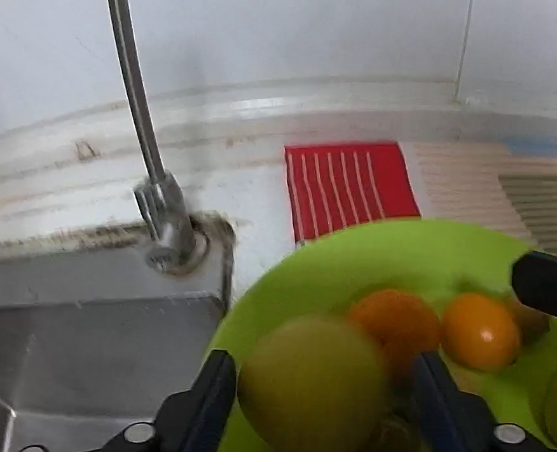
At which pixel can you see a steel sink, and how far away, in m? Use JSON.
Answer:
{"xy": [43, 368], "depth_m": 0.293}

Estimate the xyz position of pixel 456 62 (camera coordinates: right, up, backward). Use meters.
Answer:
(0.138, 0.135, -0.271)

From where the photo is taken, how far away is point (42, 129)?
0.955ft

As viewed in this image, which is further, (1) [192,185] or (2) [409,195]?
(1) [192,185]

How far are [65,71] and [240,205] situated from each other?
0.600 ft

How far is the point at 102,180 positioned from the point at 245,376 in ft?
0.82

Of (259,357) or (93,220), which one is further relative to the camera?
(93,220)

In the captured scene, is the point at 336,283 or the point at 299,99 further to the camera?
the point at 299,99

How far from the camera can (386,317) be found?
14.6cm

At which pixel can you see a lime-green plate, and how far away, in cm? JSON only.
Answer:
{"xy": [329, 241], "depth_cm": 20.7}

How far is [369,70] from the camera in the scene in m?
0.28

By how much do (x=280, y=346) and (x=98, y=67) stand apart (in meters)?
0.26

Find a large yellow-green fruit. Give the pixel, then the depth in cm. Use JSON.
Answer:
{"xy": [313, 387], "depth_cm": 10.8}

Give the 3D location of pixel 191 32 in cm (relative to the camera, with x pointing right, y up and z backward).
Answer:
(-6.6, 14.0, -25.4)

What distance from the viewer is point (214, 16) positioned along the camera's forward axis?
24.8cm

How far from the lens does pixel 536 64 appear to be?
0.871ft

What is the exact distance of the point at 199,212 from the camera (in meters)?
0.28

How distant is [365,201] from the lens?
0.848ft

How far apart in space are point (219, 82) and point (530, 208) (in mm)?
254

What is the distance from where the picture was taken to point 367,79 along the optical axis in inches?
11.20
